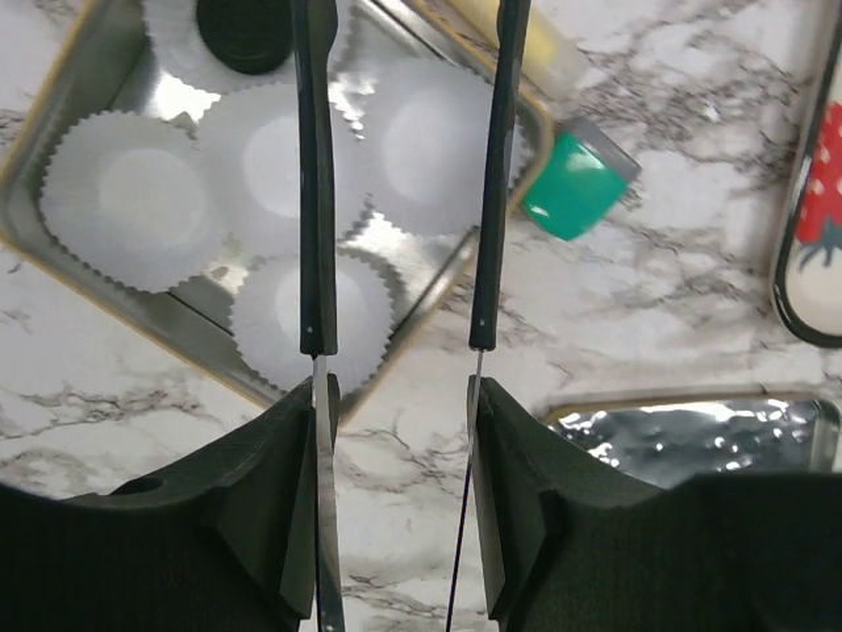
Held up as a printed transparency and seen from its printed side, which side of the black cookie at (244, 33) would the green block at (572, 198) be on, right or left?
right
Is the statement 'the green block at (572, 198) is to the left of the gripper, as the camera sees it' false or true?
false
